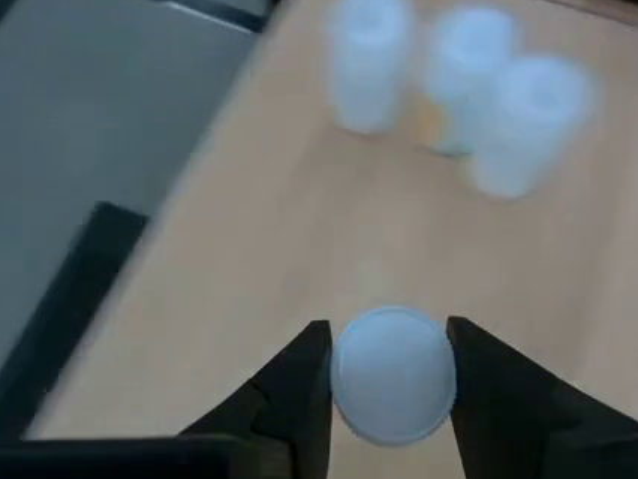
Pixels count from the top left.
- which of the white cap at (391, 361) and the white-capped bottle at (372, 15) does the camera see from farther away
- the white-capped bottle
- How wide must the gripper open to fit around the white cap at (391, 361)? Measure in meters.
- approximately 0.024 meters
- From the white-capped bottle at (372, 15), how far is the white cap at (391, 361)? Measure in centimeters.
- approximately 14.9 centimeters
